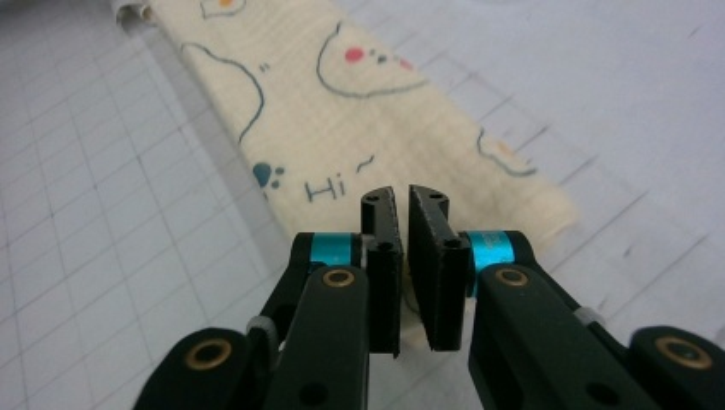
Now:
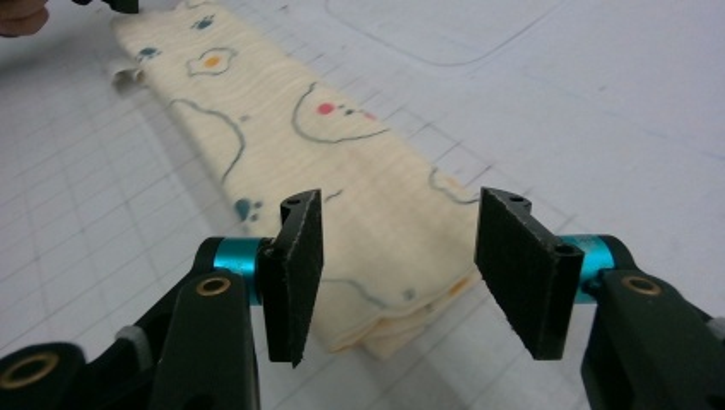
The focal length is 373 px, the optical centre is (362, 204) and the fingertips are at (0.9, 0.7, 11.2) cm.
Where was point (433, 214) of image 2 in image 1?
[479, 185]
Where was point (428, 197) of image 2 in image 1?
[474, 165]
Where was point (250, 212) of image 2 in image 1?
[271, 178]
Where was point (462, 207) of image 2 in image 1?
[516, 179]
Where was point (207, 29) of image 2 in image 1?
out of view
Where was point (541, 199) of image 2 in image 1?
[606, 170]
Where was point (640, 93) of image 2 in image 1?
out of view
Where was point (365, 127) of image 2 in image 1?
[399, 78]
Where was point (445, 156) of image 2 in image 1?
[492, 114]
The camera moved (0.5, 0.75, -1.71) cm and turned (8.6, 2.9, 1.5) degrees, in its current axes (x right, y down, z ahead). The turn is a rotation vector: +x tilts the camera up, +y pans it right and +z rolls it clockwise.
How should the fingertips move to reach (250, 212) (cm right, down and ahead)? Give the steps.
Match in image 1: (271, 178)
Lens distortion: small
Without the rotation = (271, 178) rotated by (-8.6, -2.9, -1.5) degrees = (251, 237)
Disparity in y = 237 − 212 = 25 px
Pixels from centre = 237 − 204 = 33 px
Depth = (focal length × move down − pixels from centre × move ahead) / disparity = (373 × 0.75 − 33 × (-1.71)) / 25 = (279.75 − (-56.43)) / 25 = 336.18 / 25 = 13.4 cm
Right of the camera = (x − centre x) × depth / focal length = (250 − 362) × 13.4 / 373 = -4.0 cm
Down from the camera = (y − centre y) × depth / focal length = (212 − 204) × 13.4 / 373 = 0.3 cm
Offset = (right, down, depth) − fingertips = (-4.0, 0.3, 13.4) − (0.9, 0.7, 11.2) = (-4.9, -0.4, 2.2) cm
Would closing now pinch that exact spot? no
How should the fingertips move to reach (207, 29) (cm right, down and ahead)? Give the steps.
Match in image 1: out of view, so can't triangulate
Depth by eye ≈ 25.1 cm
Right of the camera = (x − centre x) × depth / focal length = (207 − 362) × 25.1 / 373 = -10.4 cm
Down from the camera = (y − centre y) × depth / focal length = (29 − 204) × 25.1 / 373 = -11.8 cm
Offset = (right, down, depth) − fingertips = (-10.4, -11.8, 25.1) − (0.9, 0.7, 11.2) = (-11.3, -12.5, 13.9) cm
Would closing now pinch that exact spot? no
